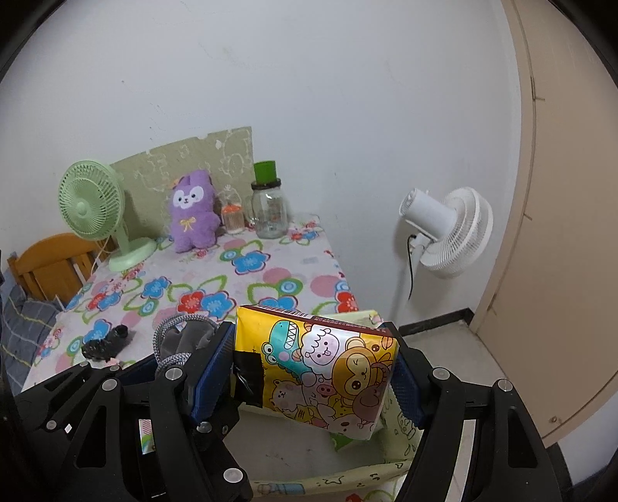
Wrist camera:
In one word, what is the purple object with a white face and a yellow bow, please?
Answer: Plushie
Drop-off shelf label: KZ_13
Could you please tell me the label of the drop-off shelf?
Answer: KZ_13
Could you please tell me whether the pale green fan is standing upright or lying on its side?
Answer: The pale green fan is standing upright.
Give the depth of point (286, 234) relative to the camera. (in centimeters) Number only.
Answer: 60.8
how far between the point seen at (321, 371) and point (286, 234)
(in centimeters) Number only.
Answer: 53.2
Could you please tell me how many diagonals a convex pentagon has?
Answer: A convex pentagon has five diagonals.
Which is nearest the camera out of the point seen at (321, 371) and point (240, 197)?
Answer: point seen at (321, 371)
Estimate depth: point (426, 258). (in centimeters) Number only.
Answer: 65.7
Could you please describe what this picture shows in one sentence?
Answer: A black gripper holds a colourful package printed with cartoon animals in a room with a table covered in a floral cloth.
